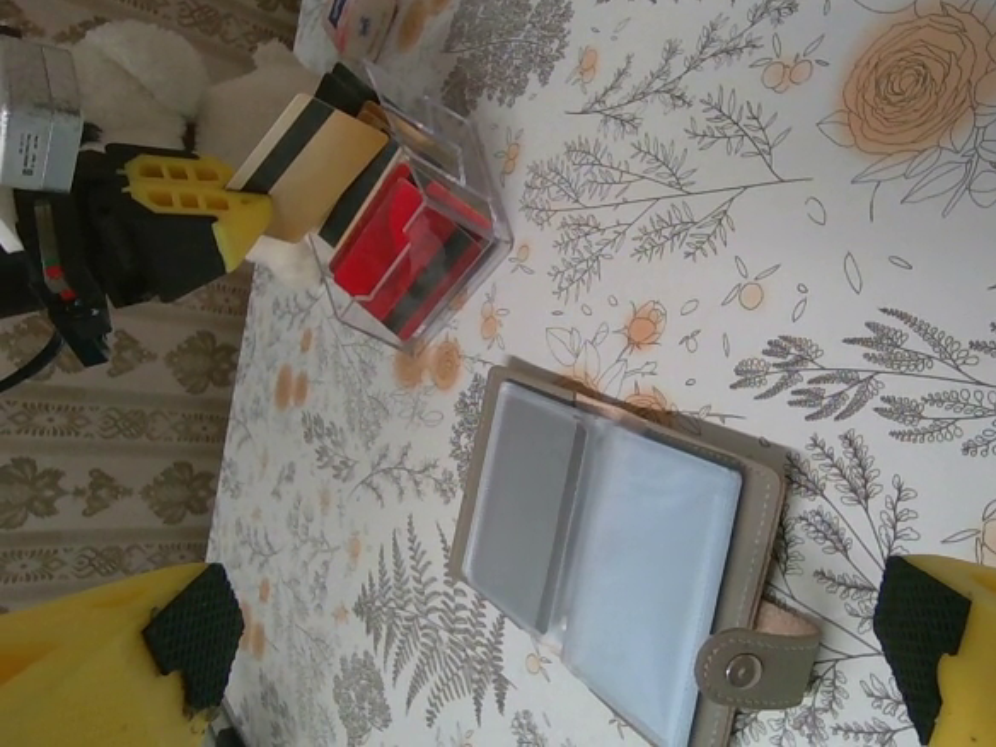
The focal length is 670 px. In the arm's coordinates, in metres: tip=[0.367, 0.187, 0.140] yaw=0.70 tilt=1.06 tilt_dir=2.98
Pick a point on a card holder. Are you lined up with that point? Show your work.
Card holder: at (614, 568)
Going straight down, the gripper lands at: (924, 556)
Gap right in the picture: about -0.103 m
Gap up in the picture: about -0.005 m
Picture right, in the arm's axes = (cos(yaw), sin(yaw)) = (cos(0.70), sin(0.70)) = (0.765, 0.644)
Picture up, in the arm's axes = (-sin(yaw), cos(yaw)) = (-0.644, 0.765)
Move = gap right * picture right + gap up * picture up = -0.103 * (0.765, 0.644) + (-0.005) * (-0.644, 0.765) = (-0.076, -0.070) m
New position = tip + move = (0.367, 0.187) + (-0.076, -0.070) = (0.291, 0.117) m
Distance to move = sqrt((-0.076)^2 + (-0.070)^2) = 0.103 m
Lined up (within 0.02 m)? 0.103 >= 0.02, so no
